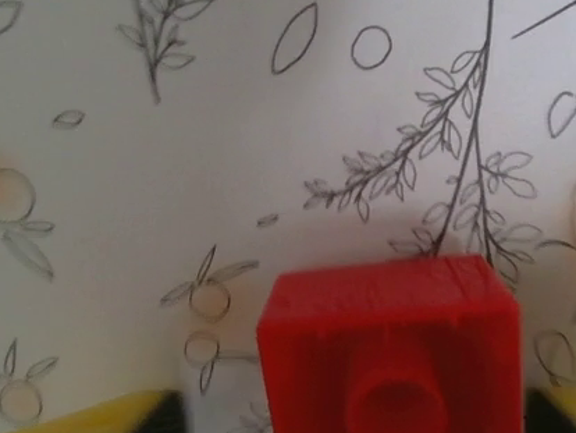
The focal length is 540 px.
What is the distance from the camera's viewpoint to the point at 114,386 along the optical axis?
0.319ft

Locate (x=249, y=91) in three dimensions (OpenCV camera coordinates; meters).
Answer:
(-0.006, -0.019, 0.083)

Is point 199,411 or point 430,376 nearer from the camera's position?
point 430,376

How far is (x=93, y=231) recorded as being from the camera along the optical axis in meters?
0.091

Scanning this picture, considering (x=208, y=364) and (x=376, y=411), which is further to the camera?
(x=208, y=364)

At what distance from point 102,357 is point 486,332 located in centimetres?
6.5

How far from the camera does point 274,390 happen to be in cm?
6.9

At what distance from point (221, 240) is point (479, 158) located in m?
0.042

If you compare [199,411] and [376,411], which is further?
[199,411]

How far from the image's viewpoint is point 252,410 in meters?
0.095

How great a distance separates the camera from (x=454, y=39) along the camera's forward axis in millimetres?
77

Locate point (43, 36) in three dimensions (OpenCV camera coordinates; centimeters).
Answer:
(-3.6, -2.7, 8.4)

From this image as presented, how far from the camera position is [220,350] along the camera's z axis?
93 mm

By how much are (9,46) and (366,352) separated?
6.9cm

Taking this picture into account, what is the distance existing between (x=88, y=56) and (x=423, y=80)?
5.0cm

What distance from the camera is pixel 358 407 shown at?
2.68 inches

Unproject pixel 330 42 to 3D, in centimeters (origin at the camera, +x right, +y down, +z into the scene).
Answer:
(0.6, -2.6, 7.9)

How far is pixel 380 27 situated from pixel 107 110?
1.70 inches

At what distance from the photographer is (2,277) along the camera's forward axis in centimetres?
9.5

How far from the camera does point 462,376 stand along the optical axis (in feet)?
0.218

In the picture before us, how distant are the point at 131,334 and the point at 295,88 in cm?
5.0
